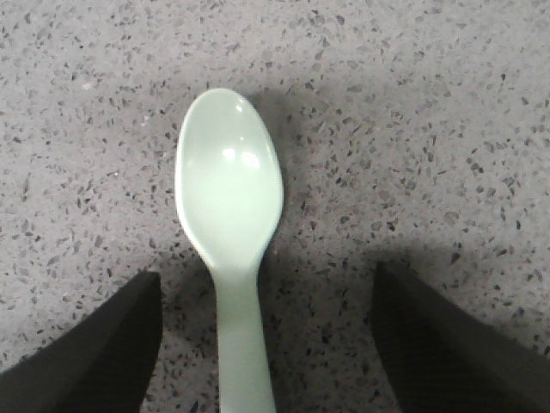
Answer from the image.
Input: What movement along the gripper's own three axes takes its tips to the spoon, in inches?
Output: 0.4 inches to the left / 0.9 inches up / 0.8 inches forward.
